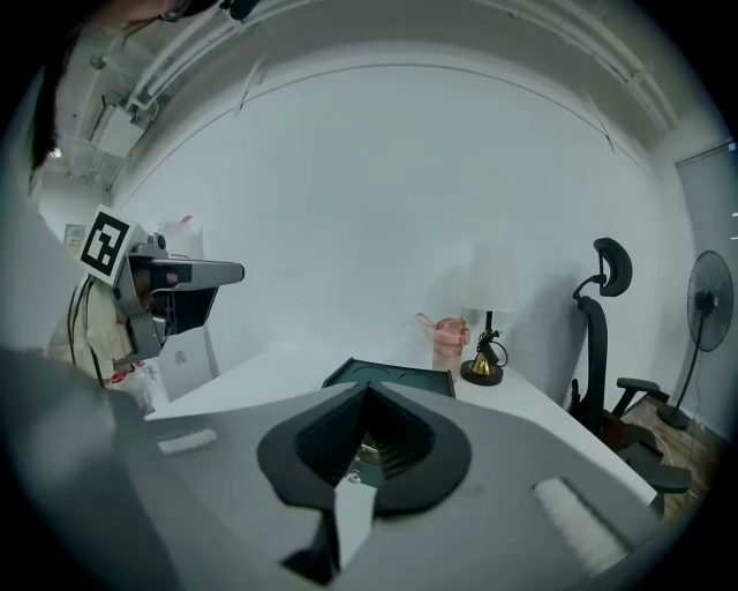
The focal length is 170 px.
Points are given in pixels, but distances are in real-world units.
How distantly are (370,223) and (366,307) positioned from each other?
0.289m

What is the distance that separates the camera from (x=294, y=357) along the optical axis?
58.7cm

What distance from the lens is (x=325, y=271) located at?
1.977 ft

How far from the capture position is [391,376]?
362 mm

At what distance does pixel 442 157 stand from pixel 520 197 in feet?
1.113

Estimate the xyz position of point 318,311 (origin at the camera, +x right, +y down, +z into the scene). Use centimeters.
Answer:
(-18.1, 6.0, 61.5)

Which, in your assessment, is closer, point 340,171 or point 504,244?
point 504,244

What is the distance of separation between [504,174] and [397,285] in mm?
613

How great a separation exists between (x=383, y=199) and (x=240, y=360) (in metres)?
0.937

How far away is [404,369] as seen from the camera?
38.7 centimetres

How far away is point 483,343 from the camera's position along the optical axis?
441 mm

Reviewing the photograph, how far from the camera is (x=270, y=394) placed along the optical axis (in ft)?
1.238

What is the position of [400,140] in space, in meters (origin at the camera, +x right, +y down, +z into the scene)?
(0.121, -0.591, 0.534)

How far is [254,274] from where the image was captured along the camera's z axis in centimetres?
64.5

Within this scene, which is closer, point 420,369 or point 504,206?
point 420,369

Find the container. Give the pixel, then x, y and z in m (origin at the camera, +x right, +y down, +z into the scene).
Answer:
(397,374), at (0.064, 0.181, 0.370)

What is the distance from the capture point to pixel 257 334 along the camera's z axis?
662mm
